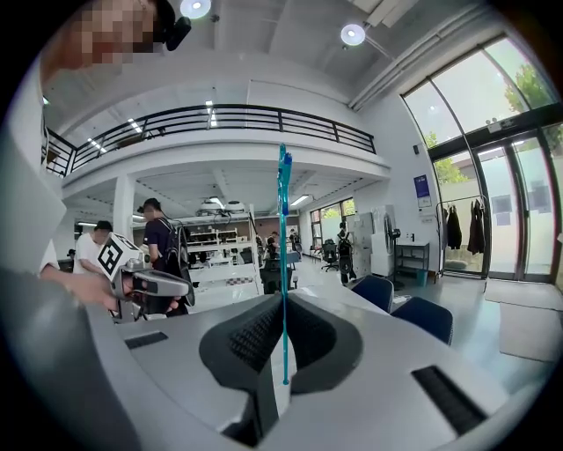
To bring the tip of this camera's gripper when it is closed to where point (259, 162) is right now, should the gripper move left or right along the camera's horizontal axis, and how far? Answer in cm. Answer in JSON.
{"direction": "left", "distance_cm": 38.9}

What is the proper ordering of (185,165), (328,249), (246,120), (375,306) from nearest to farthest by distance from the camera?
(375,306), (185,165), (246,120), (328,249)

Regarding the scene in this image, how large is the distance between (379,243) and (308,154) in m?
2.771

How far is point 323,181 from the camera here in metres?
3.912

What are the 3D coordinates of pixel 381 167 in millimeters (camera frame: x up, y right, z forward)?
(1560, 2512, 2843)

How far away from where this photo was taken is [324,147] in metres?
2.199

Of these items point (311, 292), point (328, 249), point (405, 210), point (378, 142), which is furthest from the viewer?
point (328, 249)

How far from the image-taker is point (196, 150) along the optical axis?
64.13 inches

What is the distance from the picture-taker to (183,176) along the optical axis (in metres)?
2.437

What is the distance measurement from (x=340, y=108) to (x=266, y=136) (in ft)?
10.440

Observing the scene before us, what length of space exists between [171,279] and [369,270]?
13.798 feet

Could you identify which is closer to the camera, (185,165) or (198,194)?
(185,165)

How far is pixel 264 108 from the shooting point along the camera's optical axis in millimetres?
2183

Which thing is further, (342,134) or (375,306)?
(342,134)

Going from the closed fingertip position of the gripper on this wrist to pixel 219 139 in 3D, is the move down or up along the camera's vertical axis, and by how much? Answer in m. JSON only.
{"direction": "up", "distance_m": 1.366}

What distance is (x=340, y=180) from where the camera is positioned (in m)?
3.896

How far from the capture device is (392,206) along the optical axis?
2.933m

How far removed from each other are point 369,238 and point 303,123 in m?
3.338

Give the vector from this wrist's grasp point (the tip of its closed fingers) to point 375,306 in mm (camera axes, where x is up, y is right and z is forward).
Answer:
(-484, 621, 615)

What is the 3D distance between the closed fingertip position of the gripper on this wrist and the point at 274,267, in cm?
201.7

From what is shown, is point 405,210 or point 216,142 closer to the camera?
point 216,142

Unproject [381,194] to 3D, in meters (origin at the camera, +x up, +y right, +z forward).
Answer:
(0.955, 2.748, 3.242)

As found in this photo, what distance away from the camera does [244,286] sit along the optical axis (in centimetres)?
242.8

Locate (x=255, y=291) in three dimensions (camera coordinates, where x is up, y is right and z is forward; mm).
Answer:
(-1152, -529, 2261)

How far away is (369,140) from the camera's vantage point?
313.9 centimetres

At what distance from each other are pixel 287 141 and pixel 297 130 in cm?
80.5

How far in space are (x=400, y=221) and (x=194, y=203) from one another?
6234 mm
